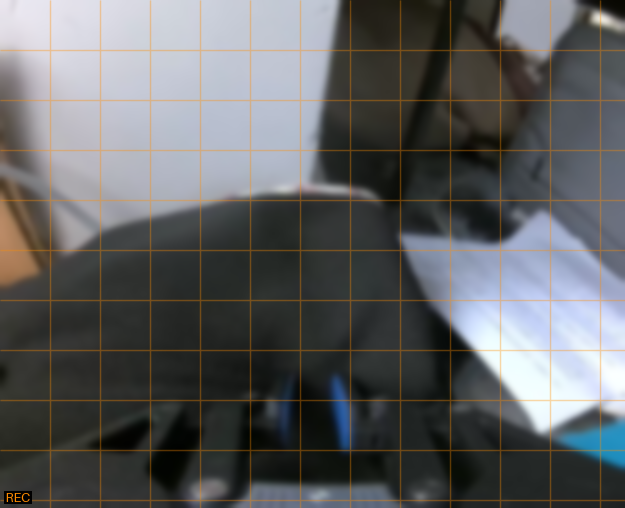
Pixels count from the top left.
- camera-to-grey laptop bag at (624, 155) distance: 31.3 cm
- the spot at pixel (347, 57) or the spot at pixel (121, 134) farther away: the spot at pixel (347, 57)
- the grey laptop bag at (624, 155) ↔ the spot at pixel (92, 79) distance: 50.9 cm
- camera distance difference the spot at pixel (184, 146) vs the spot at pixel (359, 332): 6.1 cm
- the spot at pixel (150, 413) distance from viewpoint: 8.0 cm
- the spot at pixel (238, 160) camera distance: 21.4 cm
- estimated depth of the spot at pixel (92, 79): 16.3 cm
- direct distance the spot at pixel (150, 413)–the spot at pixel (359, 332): 8.4 cm
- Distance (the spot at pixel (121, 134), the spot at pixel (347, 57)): 31.9 cm
